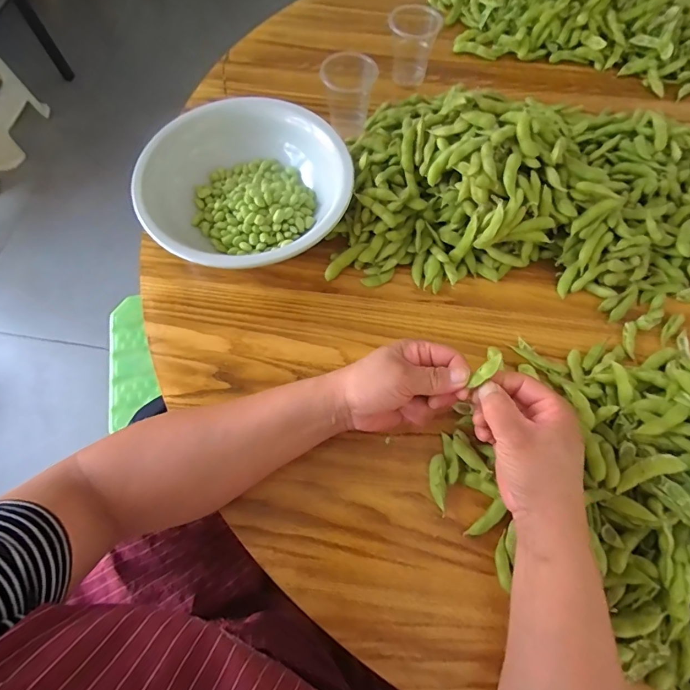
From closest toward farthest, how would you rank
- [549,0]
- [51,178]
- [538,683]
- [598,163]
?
1. [538,683]
2. [598,163]
3. [549,0]
4. [51,178]

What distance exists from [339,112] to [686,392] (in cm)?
49.4

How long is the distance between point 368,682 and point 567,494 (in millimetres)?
324

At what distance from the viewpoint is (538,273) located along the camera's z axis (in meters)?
0.458

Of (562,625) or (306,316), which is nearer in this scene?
(562,625)

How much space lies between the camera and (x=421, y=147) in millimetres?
443

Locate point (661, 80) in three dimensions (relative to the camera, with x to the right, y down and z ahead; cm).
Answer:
(44.5, -37.2, 56.9)

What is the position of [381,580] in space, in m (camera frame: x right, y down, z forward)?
(0.032, 0.200, 0.351)

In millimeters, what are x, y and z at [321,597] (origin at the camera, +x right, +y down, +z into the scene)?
(-19, 212, 348)

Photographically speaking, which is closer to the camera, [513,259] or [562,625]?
[562,625]

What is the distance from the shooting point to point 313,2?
2.064ft

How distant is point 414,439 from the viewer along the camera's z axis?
1.290 ft

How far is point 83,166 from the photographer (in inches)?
64.21

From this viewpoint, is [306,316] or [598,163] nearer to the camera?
[306,316]

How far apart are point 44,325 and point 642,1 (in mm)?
1582

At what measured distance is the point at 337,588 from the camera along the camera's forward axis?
0.349 meters

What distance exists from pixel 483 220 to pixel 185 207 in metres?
0.326

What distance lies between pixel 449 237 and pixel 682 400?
26.4cm

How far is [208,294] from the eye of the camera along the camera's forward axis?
45.6 cm

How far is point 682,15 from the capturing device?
573mm

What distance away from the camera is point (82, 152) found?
1.628 meters

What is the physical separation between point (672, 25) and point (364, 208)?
1.781 ft

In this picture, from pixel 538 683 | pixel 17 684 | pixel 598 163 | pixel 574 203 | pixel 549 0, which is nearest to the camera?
pixel 17 684
